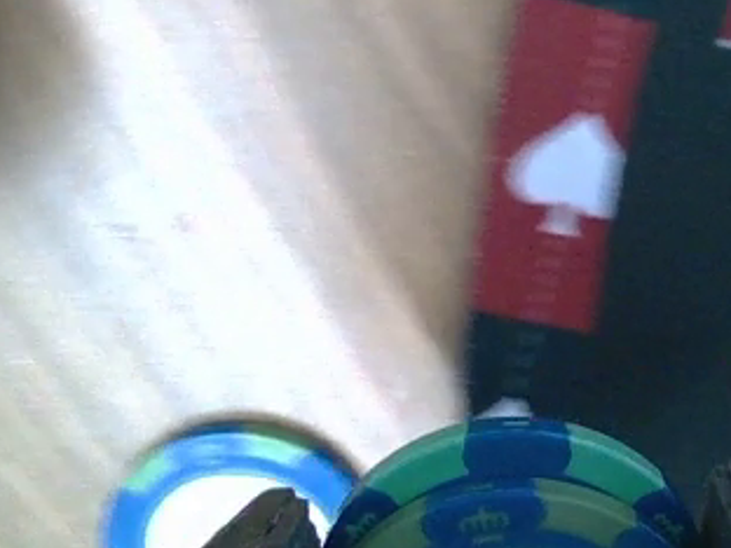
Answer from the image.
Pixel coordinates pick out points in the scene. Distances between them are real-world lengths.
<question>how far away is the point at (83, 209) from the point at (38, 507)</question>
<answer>approx. 4.7 cm</answer>
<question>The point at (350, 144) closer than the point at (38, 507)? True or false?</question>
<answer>true</answer>
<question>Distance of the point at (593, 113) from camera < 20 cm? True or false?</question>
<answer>true</answer>
